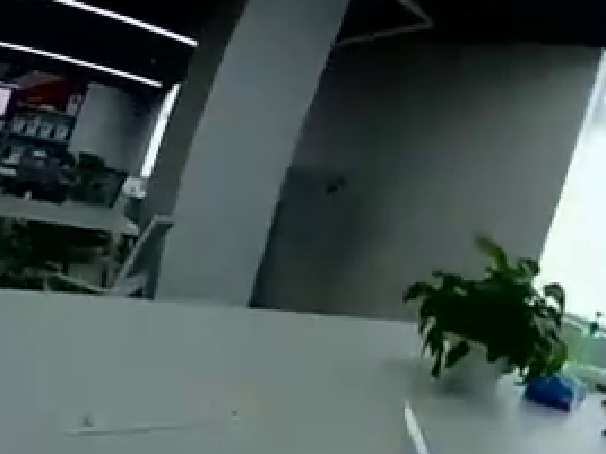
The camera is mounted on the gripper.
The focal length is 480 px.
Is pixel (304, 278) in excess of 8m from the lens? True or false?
false
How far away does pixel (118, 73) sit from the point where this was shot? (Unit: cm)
about 557.1cm
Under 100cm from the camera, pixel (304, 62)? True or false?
false
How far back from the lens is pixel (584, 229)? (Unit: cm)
about 230.5cm
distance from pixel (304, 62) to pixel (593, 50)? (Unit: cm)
about 188.5cm
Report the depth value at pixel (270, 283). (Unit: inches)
about 164.6in
